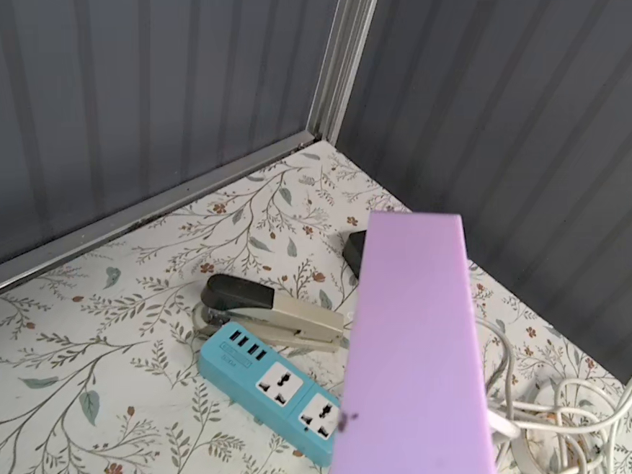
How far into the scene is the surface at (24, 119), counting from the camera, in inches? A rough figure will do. 19 inches
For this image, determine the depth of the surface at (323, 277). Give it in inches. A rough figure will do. 24 inches
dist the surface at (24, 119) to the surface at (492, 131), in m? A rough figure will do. 0.51 meters
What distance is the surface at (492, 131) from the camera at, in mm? 646 millimeters
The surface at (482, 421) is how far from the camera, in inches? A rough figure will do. 3 inches
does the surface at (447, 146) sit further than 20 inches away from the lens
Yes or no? Yes
